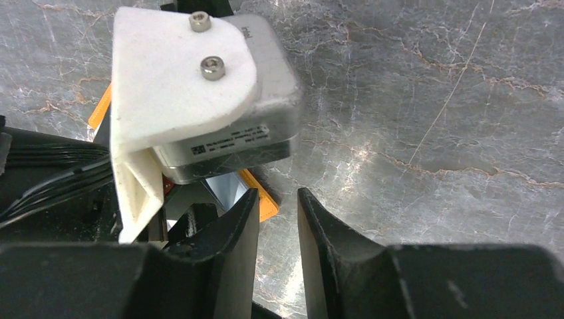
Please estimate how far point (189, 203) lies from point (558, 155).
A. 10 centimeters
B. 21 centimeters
B

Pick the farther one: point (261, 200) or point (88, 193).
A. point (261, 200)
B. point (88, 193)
A

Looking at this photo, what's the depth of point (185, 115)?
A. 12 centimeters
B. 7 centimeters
B

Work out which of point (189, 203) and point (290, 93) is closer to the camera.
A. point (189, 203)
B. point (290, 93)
B

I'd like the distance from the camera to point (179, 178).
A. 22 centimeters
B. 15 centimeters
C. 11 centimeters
C

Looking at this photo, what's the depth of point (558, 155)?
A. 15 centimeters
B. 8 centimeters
A

